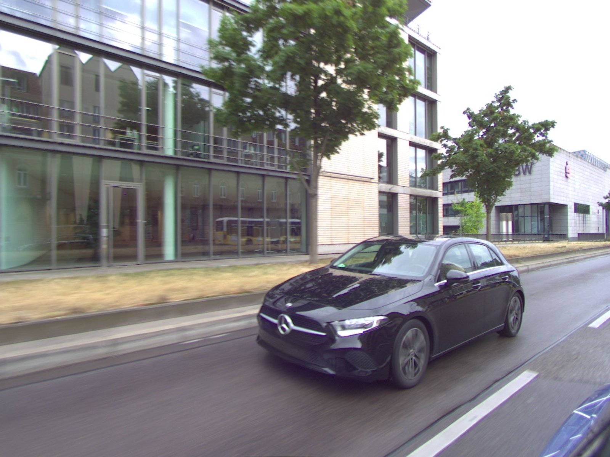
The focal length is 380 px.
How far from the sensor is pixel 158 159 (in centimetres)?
1450

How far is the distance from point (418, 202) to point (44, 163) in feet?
87.2

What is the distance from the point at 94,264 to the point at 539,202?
58924mm

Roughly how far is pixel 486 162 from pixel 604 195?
6704 centimetres

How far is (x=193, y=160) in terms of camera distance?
51.1 ft

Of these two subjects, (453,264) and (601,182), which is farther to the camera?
(601,182)

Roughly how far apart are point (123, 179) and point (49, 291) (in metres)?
11.2

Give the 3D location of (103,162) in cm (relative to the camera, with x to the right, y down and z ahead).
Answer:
(-749, -235, 1359)

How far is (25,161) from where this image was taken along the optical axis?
41.5 ft

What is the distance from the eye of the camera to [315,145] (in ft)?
42.6

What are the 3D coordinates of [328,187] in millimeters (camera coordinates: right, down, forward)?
(1257, -2156, 20973)

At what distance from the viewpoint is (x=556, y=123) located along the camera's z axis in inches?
873

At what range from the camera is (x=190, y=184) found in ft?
59.8

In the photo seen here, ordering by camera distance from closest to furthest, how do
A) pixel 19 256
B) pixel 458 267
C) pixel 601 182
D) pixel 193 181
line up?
pixel 458 267, pixel 19 256, pixel 193 181, pixel 601 182

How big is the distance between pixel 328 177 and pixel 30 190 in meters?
13.9

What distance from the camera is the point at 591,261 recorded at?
57.6ft

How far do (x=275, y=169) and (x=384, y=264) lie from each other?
1344 cm

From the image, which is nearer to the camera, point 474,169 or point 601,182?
point 474,169

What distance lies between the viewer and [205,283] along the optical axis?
687cm

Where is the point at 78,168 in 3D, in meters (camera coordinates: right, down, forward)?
(-8.62, -2.17, 13.85)

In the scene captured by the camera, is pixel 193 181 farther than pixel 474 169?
No

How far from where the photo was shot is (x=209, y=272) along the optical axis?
9.50 metres

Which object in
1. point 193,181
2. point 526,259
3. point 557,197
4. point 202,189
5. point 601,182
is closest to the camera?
point 526,259
